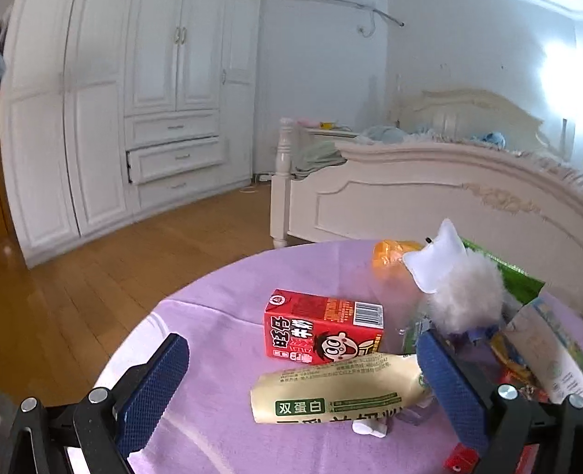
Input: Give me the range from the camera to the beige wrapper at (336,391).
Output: Approx. 17cm.
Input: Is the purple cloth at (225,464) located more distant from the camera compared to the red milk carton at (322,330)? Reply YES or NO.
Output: NO.
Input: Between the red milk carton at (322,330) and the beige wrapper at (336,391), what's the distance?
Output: Approx. 5cm.
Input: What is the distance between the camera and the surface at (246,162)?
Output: Approx. 277cm.
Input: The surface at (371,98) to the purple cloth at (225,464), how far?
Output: Approx. 335cm.
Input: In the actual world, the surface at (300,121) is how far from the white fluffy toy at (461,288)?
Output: Approx. 282cm.
